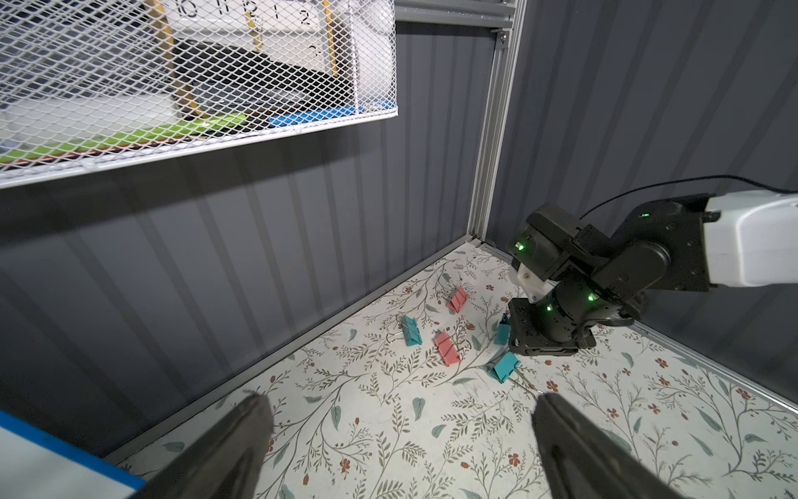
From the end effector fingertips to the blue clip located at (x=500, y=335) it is 42 cm.
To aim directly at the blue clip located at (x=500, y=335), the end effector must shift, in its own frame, down.
